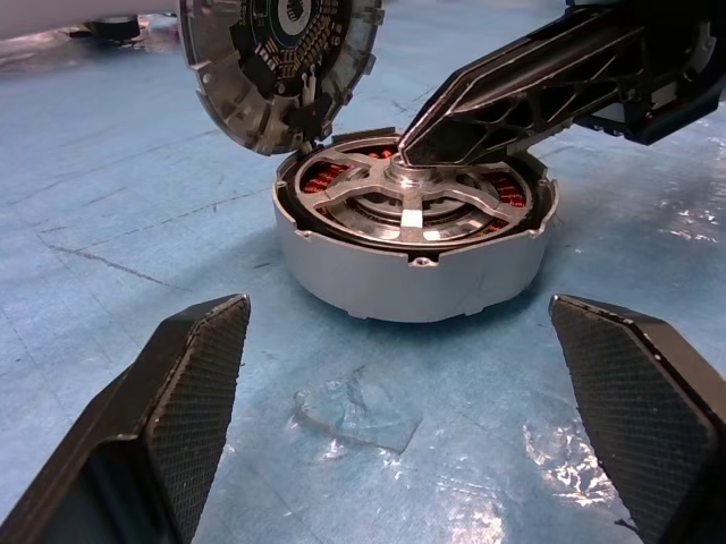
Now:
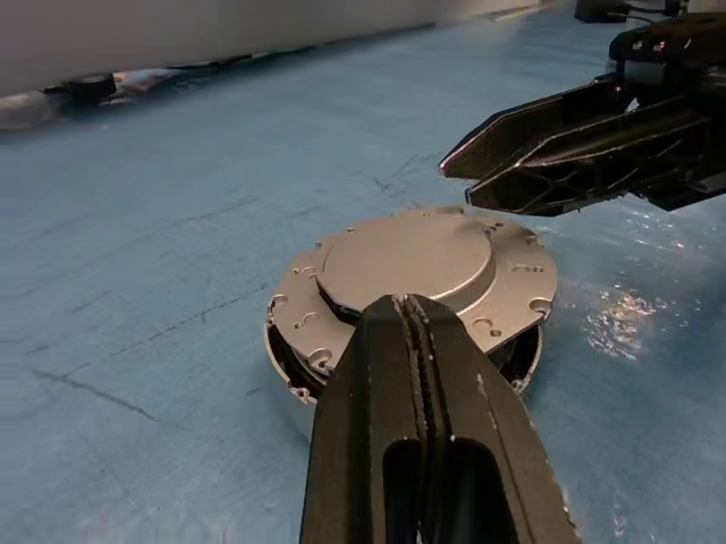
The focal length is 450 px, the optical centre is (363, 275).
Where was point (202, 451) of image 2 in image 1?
hidden
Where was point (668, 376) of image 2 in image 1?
[693, 262]
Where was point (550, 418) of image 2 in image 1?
[565, 291]
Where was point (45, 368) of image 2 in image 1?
[60, 244]
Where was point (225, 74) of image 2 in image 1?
hidden
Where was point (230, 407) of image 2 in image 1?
[238, 276]
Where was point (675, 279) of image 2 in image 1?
[705, 185]
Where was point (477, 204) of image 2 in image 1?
moved
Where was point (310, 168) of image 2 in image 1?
hidden
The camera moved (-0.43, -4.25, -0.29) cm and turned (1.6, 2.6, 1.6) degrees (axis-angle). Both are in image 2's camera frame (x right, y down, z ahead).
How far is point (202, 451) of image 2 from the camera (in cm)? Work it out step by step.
Match in image 1: hidden, so can't triangulate
Depth by eye: about 15.0 cm
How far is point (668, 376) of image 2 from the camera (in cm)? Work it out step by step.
Match in image 1: (693, 262)
Lens distortion: small
Corrected for the turn = (693, 262) rotated by (-1.6, -2.6, -1.6) degrees = (662, 266)
Parallax in y = 266 - 376 = -110 px
Pixels from centre = 266 - 275 = -9 px
Depth = (focal length * move down - pixels from centre * move ahead) / parallax = (450 * (-4.25) - (-9) * (-0.29)) / (-110) = (-1912.5 - 2.61) / (-110) = -1915.11 / (-110) = 17.4 cm
